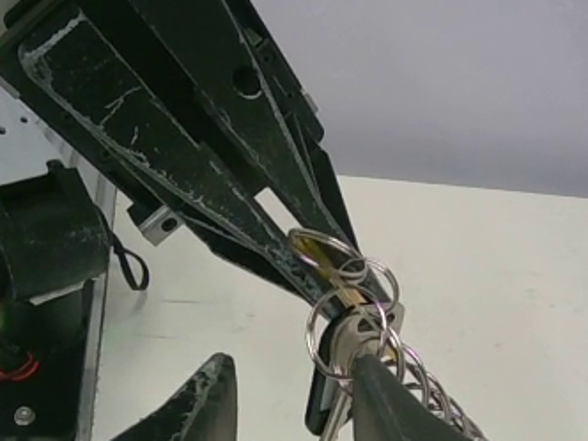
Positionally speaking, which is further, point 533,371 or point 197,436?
point 533,371

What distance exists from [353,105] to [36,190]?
431mm

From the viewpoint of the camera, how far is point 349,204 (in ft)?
2.44

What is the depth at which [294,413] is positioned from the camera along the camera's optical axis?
521 millimetres

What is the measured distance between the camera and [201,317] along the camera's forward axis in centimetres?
58.0

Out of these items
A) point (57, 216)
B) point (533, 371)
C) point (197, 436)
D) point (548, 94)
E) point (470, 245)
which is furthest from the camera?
point (548, 94)

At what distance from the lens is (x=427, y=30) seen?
0.74m

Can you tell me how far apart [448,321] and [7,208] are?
1.279 ft

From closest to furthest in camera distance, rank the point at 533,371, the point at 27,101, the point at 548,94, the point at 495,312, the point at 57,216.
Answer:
the point at 27,101
the point at 57,216
the point at 533,371
the point at 495,312
the point at 548,94

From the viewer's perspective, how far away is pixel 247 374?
54.1cm

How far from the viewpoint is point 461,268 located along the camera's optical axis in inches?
27.29

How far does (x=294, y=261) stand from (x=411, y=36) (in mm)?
599

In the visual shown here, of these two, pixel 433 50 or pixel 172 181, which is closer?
pixel 172 181

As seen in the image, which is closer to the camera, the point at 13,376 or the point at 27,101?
the point at 27,101

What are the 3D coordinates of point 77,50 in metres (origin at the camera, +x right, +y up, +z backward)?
(-0.056, 0.044, -0.183)

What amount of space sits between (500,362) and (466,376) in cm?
4.0

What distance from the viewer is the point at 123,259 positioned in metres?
0.60

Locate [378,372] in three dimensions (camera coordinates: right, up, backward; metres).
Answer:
(0.016, -0.029, -0.128)

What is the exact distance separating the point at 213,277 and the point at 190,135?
1.400 feet

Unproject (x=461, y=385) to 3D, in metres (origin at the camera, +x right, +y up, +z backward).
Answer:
(0.142, -0.140, -0.572)

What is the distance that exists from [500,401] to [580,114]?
0.42 m

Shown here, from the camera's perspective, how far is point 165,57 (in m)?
0.19

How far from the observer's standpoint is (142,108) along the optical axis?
193mm
